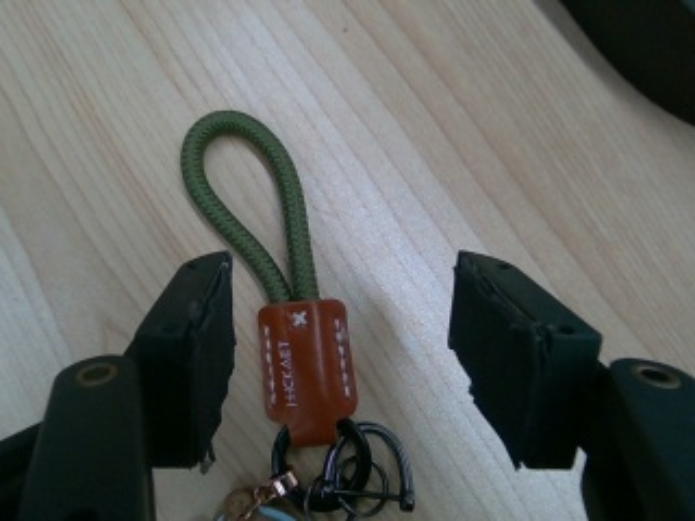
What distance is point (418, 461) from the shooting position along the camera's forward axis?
0.14 m

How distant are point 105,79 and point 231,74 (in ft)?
0.14

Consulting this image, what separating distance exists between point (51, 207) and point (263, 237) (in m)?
0.07

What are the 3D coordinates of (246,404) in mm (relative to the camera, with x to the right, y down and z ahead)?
(-30, 42, 136)

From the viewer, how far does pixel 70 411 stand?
5.8 centimetres

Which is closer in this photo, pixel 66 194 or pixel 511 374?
pixel 511 374

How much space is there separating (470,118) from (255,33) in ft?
0.25

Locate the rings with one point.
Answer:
(355, 465)

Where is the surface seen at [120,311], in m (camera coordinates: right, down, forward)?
(-0.069, 0.015, 0.137)

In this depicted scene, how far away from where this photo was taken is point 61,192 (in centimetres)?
14.1

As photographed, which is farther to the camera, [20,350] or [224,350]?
[20,350]

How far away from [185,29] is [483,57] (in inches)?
3.95

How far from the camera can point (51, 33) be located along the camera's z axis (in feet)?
0.49

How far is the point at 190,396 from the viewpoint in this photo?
7.1cm

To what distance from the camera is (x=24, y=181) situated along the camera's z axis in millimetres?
140

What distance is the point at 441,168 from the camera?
154 mm

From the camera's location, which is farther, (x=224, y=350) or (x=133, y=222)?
(x=133, y=222)

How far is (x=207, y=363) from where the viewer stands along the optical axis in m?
0.08
